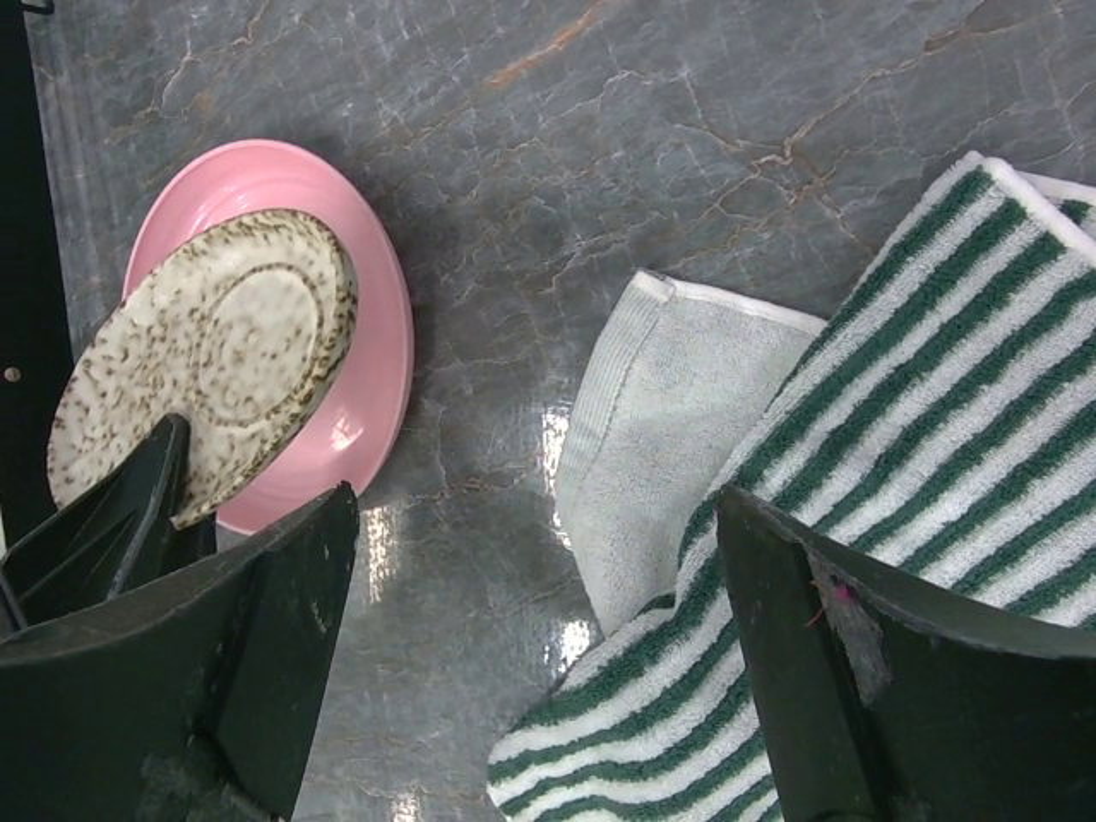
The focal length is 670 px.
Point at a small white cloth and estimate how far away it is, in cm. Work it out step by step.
Pixel: (663, 411)
Opposite edges: (577, 562), (732, 295)
Apparent size = sqrt((732 - 577)^2 + (562 - 295)^2) = 309 px
Physical size: about 12.1 cm
Distance from the camera = focal length * physical size / apparent size = 670 * 12.1 / 309 = 26.2 cm
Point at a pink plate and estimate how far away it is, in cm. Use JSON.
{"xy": [249, 175], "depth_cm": 34.2}
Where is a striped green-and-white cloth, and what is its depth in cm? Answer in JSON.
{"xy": [927, 435], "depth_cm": 22.5}
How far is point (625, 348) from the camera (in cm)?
27.2
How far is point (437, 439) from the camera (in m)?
0.328
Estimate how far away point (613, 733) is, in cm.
23.0
